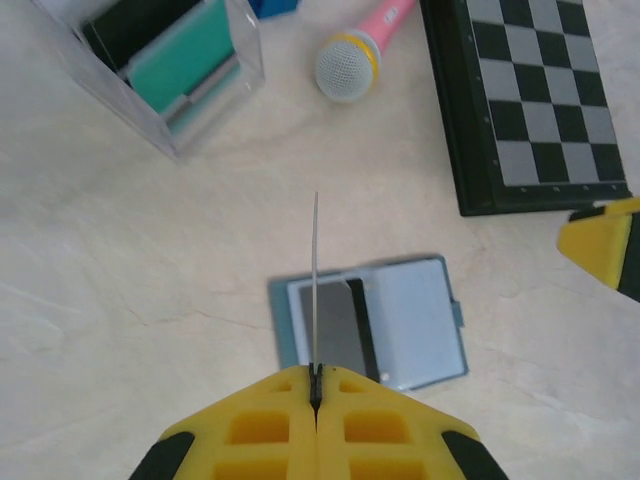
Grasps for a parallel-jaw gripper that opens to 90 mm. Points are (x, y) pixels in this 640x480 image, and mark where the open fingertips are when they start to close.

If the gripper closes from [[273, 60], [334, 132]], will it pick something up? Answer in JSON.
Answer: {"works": false, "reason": "misses"}

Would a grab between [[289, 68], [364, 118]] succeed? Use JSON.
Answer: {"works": false, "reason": "slips"}

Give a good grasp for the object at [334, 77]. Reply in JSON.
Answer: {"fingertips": [[307, 43], [377, 98]]}

